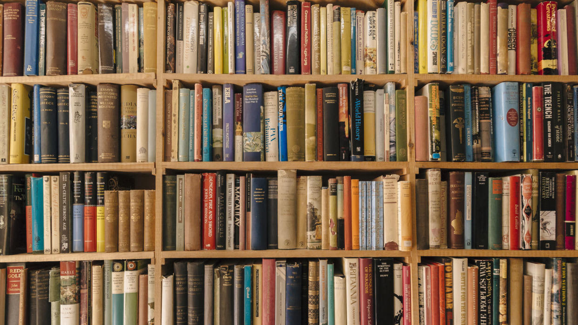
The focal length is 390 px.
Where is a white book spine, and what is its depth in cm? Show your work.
Pixel: (77, 122)
Opposite edges: (77, 83), (77, 162)
Span in pixels = 162 − 83 = 79 px
Physical span ≈ 22.8 cm
Distance = focal length × physical span ÷ span in pixels = 390 × 22.8 ÷ 79 = 112.6 cm
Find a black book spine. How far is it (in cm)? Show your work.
Pixel: (356, 119)
Opposite edges: (355, 79), (356, 161)
Span in pixels = √((356 − 355)² + (161 − 79)²) = 82 px
Physical span ≈ 24.1 cm
Distance = focal length × physical span ÷ span in pixels = 390 × 24.1 ÷ 82 = 114.6 cm
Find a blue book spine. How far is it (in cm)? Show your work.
Pixel: (506, 122)
Opposite edges: (505, 82), (507, 161)
Span in pixels = √((507 − 505)² + (161 − 82)²) = 79 px
Physical span ≈ 22.8 cm
Distance = focal length × physical span ÷ span in pixels = 390 × 22.8 ÷ 79 = 112.6 cm
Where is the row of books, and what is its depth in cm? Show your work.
Pixel: (285, 212)
Opposite edges: (164, 210), (410, 214)
Span in pixels = √((410 − 164)² + (214 − 210)²) = 246 px
Physical span ≈ 72.0 cm
Distance = focal length × physical span ÷ span in pixels = 390 × 72.0 ÷ 246 = 114.1 cm
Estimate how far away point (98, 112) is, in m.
1.15
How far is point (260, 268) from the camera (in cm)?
115.7
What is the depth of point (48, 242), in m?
1.14
